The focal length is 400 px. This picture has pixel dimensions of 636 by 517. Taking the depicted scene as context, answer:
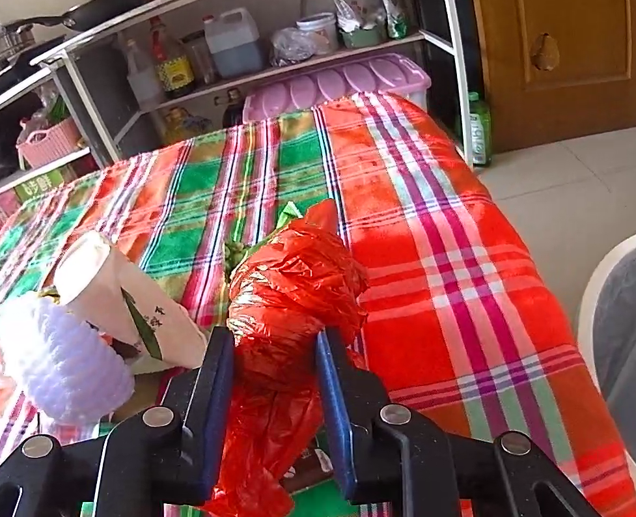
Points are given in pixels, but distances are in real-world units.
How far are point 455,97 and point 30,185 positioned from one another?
4.529ft

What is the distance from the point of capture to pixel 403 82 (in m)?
0.99

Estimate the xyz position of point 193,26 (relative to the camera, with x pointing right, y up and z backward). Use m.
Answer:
(-0.390, 0.762, -1.110)

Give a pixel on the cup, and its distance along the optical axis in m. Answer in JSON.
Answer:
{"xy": [118, 298], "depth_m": 0.174}

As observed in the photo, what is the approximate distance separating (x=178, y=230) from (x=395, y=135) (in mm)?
218

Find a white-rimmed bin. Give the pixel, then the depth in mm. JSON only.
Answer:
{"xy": [588, 324], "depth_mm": 219}

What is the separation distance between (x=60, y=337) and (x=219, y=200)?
22.6cm

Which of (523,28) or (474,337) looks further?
(523,28)

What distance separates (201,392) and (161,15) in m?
1.33

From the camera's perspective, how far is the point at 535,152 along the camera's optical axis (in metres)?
1.17

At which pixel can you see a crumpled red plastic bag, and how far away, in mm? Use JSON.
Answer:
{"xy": [294, 298], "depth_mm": 129}

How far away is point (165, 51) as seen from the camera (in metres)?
1.08

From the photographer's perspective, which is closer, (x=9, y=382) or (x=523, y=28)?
(x=9, y=382)

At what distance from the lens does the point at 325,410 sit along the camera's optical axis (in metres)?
0.10

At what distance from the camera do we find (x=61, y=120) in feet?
2.99

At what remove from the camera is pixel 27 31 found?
876mm

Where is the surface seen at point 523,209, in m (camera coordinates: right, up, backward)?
(0.571, 0.128, -1.003)

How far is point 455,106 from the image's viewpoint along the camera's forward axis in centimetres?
112.0

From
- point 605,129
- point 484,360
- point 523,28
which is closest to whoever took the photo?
point 484,360

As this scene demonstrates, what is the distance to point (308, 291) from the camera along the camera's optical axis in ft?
0.43
